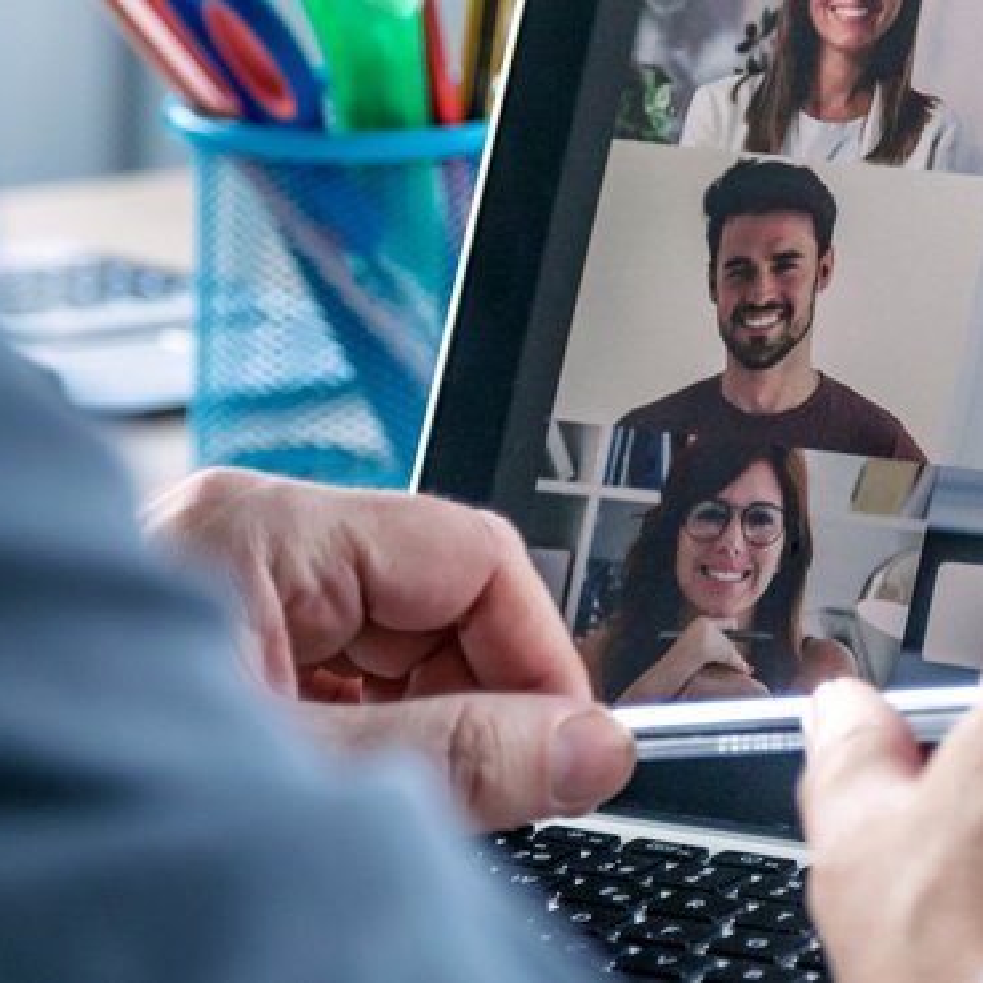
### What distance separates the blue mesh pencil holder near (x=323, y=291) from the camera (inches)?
It's 47.5in away.

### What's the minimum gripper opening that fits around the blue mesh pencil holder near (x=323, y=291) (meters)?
That'd be about 0.098m.

